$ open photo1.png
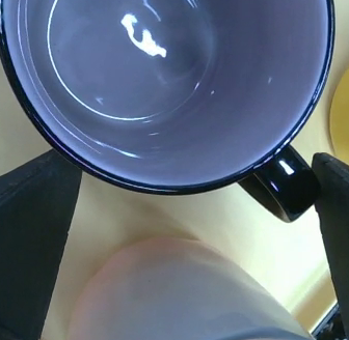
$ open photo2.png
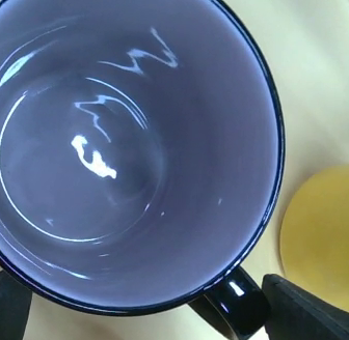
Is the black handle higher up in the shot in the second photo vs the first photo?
no
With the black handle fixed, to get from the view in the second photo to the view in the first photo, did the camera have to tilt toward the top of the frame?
no
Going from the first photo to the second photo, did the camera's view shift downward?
no
